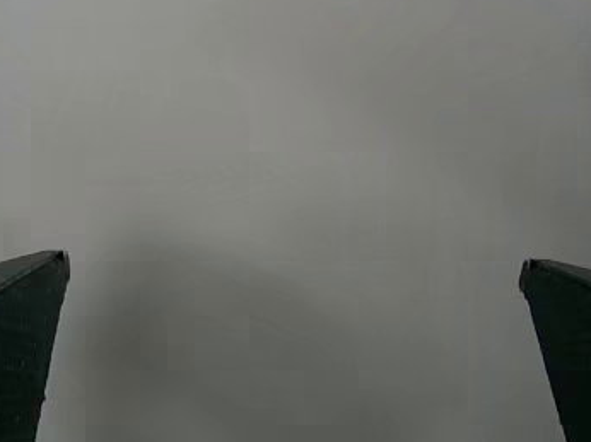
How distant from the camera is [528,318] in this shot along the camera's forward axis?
10.4 centimetres

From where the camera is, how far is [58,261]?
91mm

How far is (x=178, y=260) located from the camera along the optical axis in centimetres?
11.2

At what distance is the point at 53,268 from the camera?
0.09m

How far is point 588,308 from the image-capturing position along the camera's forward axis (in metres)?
0.09

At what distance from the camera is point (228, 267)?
112 millimetres

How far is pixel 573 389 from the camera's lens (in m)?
0.09

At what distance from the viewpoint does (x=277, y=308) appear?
0.11m
